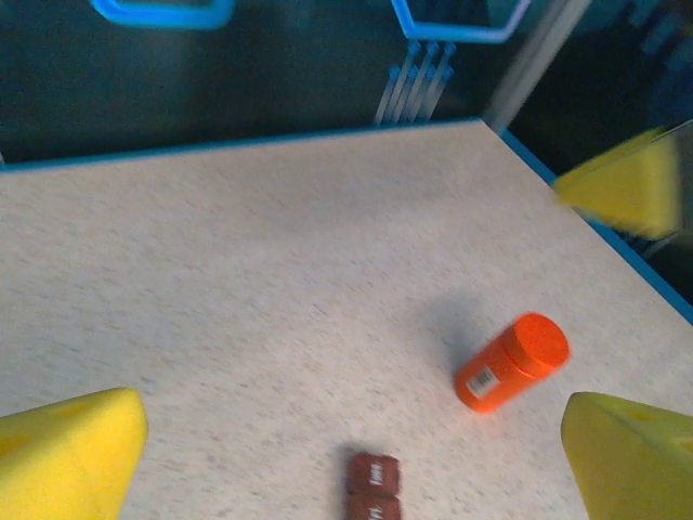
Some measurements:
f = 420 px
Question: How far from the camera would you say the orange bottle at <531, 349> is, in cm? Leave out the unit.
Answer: 33.5

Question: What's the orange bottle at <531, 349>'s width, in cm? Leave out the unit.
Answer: 4.7

